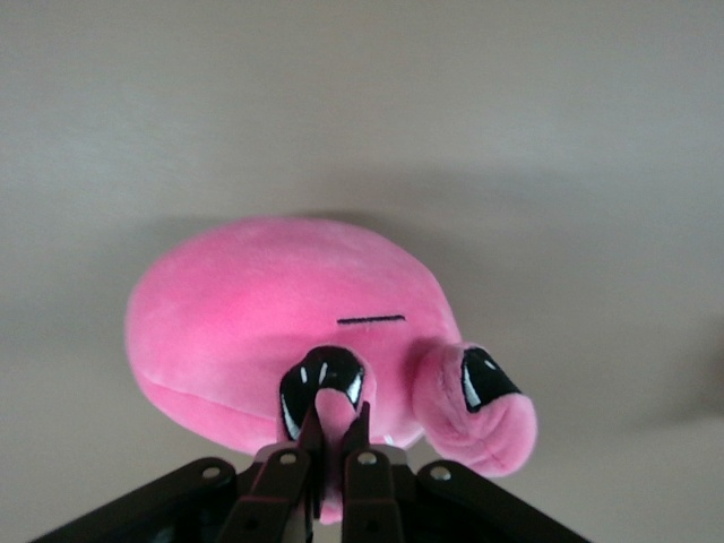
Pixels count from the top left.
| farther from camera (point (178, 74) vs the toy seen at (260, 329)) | point (178, 74) |
